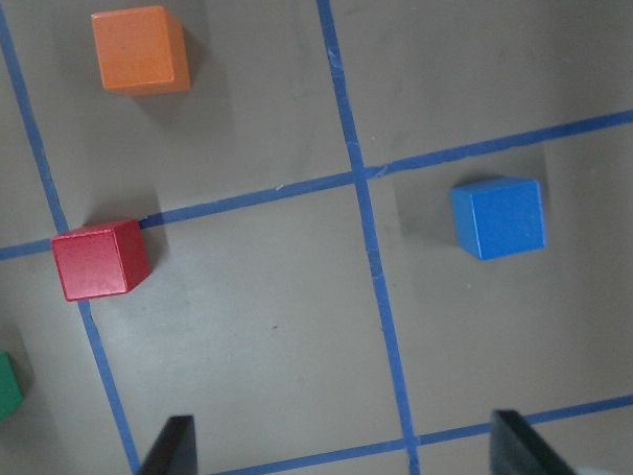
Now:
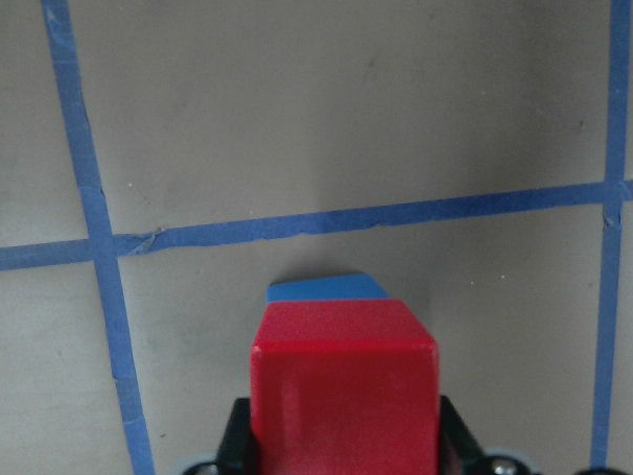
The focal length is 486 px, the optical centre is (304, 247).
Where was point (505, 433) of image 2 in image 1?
[604, 272]
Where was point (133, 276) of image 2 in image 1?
[375, 190]
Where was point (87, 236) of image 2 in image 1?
[351, 169]
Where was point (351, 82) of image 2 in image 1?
[491, 66]
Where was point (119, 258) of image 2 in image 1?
[368, 180]
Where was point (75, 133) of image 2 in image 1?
[344, 113]
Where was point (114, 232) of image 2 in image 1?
[365, 166]
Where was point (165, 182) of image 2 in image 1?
[391, 135]
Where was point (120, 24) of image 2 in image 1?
[366, 53]
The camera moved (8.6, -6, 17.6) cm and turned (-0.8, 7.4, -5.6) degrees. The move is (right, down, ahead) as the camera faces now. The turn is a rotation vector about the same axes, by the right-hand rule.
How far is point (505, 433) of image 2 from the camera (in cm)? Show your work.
Match in image 1: (604, 272)
Lens distortion: small
Without the rotation = (604, 272) rotated by (0.8, -7.4, 5.6) degrees = (520, 288)
Shift in y = 288 - 433 = -145 px
Pixels from centre = 288 - 247 = 41 px
Depth = (focal length × move down - pixels from centre × move ahead) / shift = (486 × (-6) - 41 × 17.6) / (-145) = (-2916 - 721.6) / (-145) = -3637.6 / (-145) = 25.1 cm
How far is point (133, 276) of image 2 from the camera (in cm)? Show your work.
Match in image 1: (375, 190)
Lens distortion: small
Without the rotation = (375, 190) rotated by (0.8, -7.4, 5.6) degrees = (317, 188)
Shift in x = 317 - 133 = 184 px
Pixels from centre = 317 - 304 = 13 px
Depth = (focal length × move right - pixels from centre × move ahead) / shift = (486 × 8.6 - 13 × 17.6) / 184 = (4179.6 - 228.8) / 184 = 3950.8 / 184 = 21.5 cm
